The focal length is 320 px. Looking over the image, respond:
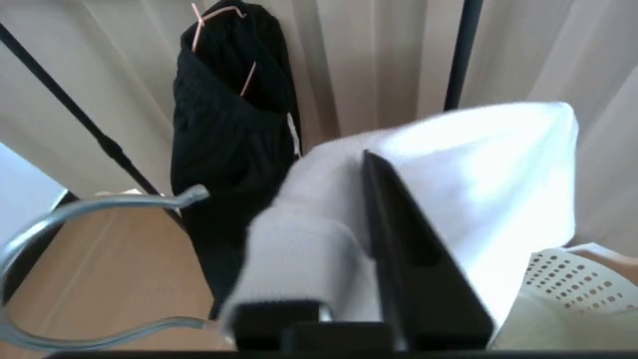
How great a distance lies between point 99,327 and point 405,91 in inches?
55.67

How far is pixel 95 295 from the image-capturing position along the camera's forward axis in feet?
4.328

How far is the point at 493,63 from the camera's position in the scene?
0.661 m

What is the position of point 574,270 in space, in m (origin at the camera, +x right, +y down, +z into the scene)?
(0.739, 0.258, 0.902)

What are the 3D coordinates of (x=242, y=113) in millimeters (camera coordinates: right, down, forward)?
(-109, -99, 469)

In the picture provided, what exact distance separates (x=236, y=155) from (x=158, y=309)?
1.083 meters

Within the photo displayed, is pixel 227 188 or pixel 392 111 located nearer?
pixel 227 188

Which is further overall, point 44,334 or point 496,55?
point 44,334

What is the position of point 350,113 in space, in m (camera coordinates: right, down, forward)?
(0.089, -0.179, 0.851)

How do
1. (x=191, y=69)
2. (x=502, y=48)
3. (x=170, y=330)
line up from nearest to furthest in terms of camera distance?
(x=191, y=69) → (x=502, y=48) → (x=170, y=330)

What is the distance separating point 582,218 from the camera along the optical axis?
966 mm

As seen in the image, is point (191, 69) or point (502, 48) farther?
point (502, 48)

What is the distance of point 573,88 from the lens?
2.175 ft

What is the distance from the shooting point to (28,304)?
131.3 centimetres

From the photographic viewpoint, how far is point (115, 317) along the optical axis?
4.140 feet

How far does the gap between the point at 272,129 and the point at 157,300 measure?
112.2cm

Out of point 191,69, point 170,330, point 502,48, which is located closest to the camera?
point 191,69

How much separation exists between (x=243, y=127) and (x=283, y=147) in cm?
10.0

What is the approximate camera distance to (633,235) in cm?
95.4

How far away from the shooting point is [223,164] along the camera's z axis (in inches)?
19.20

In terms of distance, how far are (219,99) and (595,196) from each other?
102.7 centimetres

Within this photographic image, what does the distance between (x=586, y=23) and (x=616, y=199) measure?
1.895ft

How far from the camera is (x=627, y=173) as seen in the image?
2.611ft
